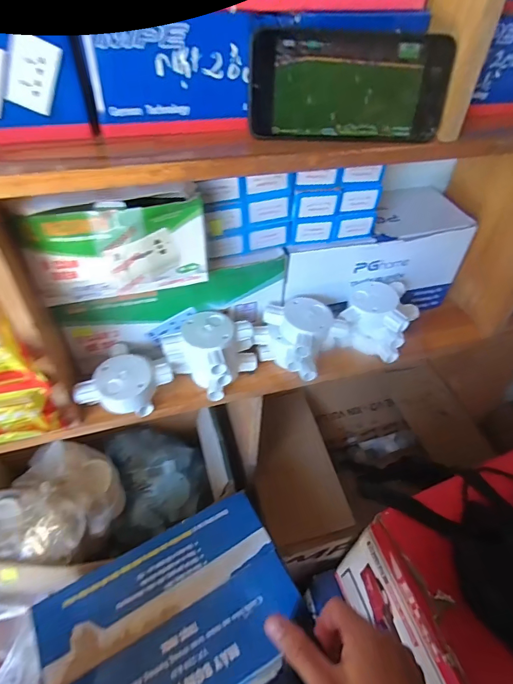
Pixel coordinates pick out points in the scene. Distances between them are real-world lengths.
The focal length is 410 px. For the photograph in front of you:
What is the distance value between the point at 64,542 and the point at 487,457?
761 millimetres

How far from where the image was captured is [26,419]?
42.8 centimetres

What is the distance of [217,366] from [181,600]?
316 mm

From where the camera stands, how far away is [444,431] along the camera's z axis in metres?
0.818

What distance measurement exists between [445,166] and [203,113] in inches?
18.19

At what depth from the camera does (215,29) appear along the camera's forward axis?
0.314 m

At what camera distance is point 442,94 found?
35.5 cm

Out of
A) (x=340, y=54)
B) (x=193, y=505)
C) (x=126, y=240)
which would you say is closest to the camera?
(x=340, y=54)

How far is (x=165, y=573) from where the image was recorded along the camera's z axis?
0.550 meters

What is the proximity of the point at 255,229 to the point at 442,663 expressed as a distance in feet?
1.655

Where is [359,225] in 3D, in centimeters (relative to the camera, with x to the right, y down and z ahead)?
(13.0, -14.8, 52.0)

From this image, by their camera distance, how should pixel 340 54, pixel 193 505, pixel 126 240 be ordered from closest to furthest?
1. pixel 340 54
2. pixel 126 240
3. pixel 193 505

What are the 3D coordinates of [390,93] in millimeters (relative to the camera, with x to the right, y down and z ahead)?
(113, -209, 345)

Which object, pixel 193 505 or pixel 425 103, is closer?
pixel 425 103

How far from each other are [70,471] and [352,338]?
0.494m

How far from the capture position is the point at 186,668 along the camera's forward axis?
48.8cm

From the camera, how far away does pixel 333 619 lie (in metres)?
0.333

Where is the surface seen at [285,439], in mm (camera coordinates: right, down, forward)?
(57, 194, 814)

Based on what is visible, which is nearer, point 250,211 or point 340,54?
point 340,54

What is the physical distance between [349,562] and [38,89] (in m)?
0.709

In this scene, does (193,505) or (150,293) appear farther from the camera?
(193,505)

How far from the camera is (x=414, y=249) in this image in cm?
56.8

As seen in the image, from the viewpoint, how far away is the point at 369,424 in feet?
2.887
